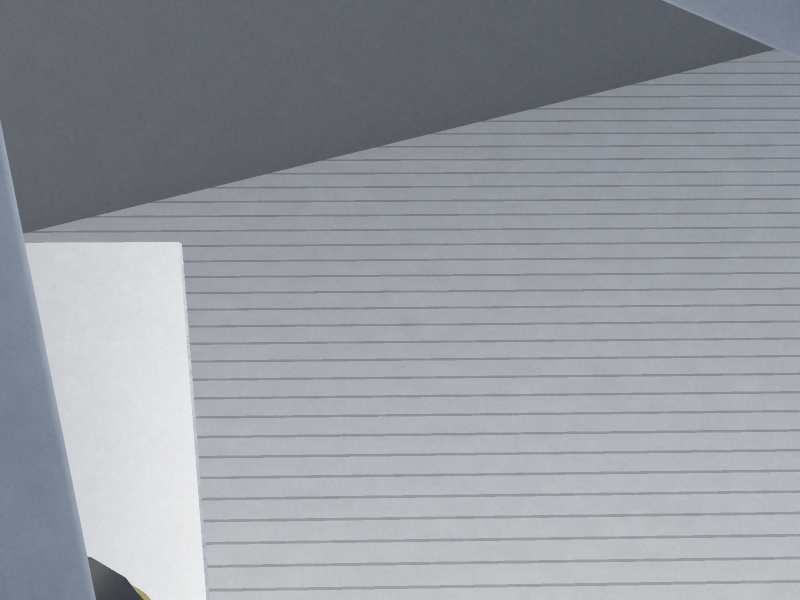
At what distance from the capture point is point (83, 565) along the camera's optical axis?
1393 millimetres

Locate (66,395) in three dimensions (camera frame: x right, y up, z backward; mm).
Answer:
(-197, -57, -2060)

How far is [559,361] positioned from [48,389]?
2.90m

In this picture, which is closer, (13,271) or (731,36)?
(13,271)

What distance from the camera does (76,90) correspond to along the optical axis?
459.6 centimetres

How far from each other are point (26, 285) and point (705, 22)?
159.65 inches

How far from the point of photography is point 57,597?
1379 mm

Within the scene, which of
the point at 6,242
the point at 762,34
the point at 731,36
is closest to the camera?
the point at 762,34

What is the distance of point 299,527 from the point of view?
149.05 inches

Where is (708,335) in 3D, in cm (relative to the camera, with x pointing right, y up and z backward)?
(38.4, -4.4, -433.7)

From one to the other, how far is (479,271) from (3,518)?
3174 millimetres

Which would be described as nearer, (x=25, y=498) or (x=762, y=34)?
(x=762, y=34)

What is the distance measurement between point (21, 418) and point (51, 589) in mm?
72

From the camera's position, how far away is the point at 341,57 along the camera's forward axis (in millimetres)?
4880

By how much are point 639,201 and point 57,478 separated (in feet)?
11.33

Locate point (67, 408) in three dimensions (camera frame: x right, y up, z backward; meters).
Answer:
(-0.195, -0.064, -2.042)

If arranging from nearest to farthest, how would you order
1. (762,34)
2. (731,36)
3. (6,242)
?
(762,34) → (6,242) → (731,36)

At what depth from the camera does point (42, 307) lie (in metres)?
2.19

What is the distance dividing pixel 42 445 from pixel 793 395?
9.405ft

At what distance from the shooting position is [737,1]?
1224 millimetres

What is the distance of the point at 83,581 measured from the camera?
1.39 meters

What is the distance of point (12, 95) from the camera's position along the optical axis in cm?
453.1

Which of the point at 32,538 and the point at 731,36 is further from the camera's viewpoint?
the point at 731,36
